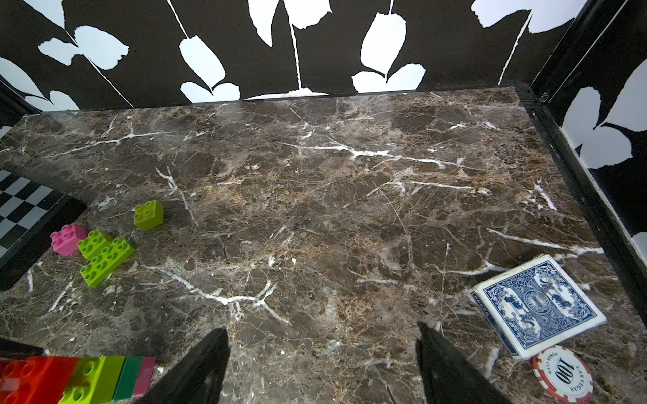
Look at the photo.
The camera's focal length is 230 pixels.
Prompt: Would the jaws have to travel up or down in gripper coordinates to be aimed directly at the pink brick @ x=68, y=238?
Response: In the gripper frame, pointing straight at the pink brick @ x=68, y=238 requires the gripper to move down.

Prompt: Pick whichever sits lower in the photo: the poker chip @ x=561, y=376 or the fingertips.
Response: The poker chip @ x=561, y=376 is lower in the photo.

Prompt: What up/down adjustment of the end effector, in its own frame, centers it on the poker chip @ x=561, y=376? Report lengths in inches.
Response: In gripper coordinates, the vertical correction needed to align with the poker chip @ x=561, y=376 is 5.3 in down.

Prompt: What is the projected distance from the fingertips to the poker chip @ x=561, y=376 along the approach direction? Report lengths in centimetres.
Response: Approximately 6.0 cm.

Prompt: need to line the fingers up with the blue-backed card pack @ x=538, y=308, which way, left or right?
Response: Right.

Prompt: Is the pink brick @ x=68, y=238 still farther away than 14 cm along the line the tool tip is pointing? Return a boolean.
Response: true

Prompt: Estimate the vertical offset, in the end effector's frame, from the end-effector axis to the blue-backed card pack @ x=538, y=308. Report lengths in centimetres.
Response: The TCP, moving up or down in the tool frame to center on the blue-backed card pack @ x=538, y=308, needs to go 9.5 cm down.

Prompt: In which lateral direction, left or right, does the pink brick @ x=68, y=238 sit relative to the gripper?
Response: Left, judging by the image.

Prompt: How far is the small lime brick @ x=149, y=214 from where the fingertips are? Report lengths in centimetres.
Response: About 35.4 cm from the small lime brick @ x=149, y=214.

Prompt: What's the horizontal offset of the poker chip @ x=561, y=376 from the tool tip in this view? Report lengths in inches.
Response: That's 8.7 in to the right.

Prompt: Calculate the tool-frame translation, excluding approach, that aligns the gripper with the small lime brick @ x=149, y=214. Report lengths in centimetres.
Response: The in-plane displacement from the gripper axis to the small lime brick @ x=149, y=214 amounts to 25.7 cm to the left and 7.1 cm down.

